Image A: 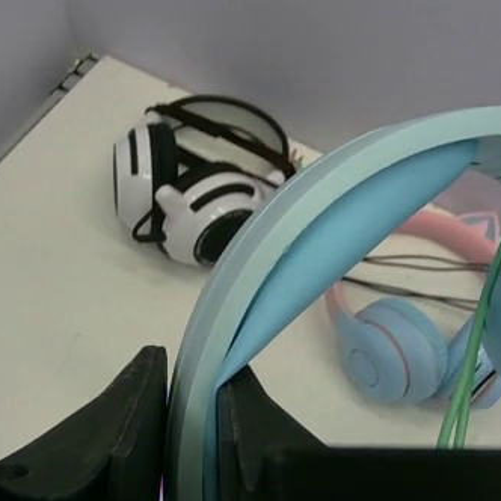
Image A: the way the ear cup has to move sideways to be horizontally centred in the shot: left.
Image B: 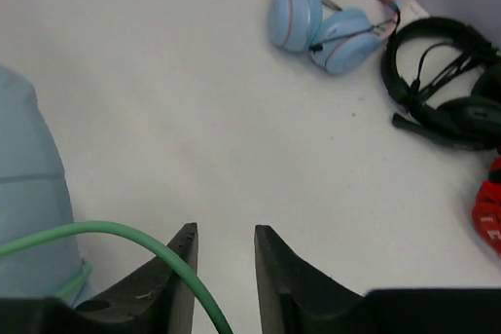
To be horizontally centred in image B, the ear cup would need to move left.
